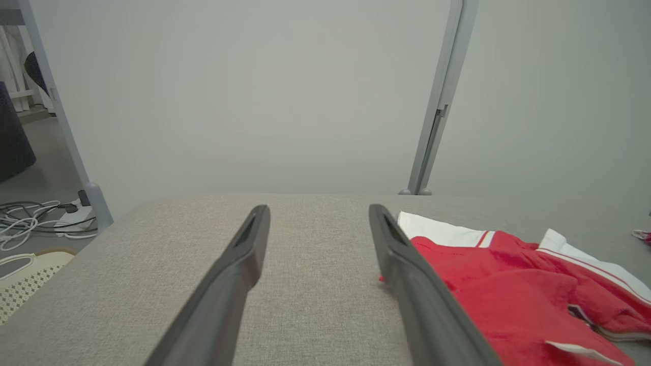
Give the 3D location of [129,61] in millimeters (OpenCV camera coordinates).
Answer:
(-478, -322, 580)

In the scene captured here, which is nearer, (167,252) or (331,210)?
(167,252)

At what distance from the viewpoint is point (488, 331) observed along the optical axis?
7.09 inches

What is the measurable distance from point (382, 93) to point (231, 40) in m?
0.40

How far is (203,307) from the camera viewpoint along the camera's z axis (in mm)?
61

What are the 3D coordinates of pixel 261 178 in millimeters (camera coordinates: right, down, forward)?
(-197, -47, 754)

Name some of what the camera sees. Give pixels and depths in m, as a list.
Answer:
- garment (508, 275): 0.221 m

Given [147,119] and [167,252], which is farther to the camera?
[147,119]

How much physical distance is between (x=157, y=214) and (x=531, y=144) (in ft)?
3.30

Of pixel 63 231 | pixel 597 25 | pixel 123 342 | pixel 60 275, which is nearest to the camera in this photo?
pixel 123 342

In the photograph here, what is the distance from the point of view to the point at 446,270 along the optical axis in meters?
0.24

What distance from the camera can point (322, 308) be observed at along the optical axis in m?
0.24

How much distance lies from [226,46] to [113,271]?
54.3 cm

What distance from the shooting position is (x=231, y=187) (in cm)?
75.8

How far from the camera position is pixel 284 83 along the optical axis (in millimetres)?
639

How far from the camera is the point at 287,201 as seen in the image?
44.1 centimetres

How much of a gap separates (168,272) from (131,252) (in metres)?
0.08

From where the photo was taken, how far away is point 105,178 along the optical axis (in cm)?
71.8
